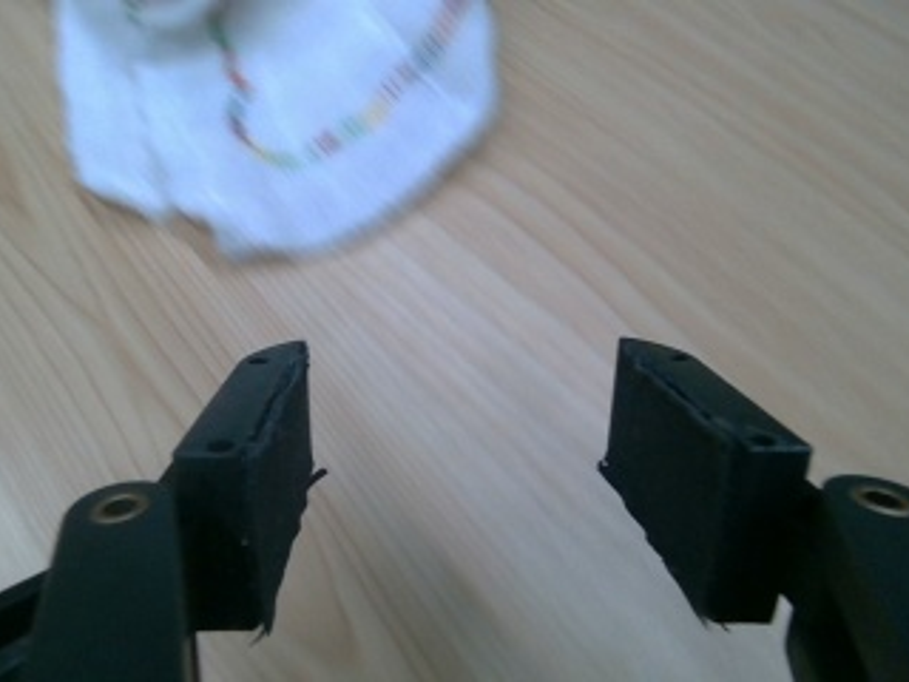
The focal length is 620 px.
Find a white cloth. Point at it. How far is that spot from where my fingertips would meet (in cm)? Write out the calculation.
Where the fingertips would meet: at (459, 388), depth: about 11.2 cm
White cloth: at (276, 115), depth: about 20.7 cm
Ahead = object depth - fingertip depth = 20.7 - 11.2 = 9.5 cm
Right of the fingertips: about -5.3 cm
Down from the fingertips: about -8.5 cm
Straight-line distance = sqrt(ahead^2 + right^2 + down^2) = sqrt(9.5^2 + (-5.3)^2 + (-8.5)^2) = 13.8 cm
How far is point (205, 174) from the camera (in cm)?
19.0
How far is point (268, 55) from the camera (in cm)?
22.1
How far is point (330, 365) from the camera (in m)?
0.162
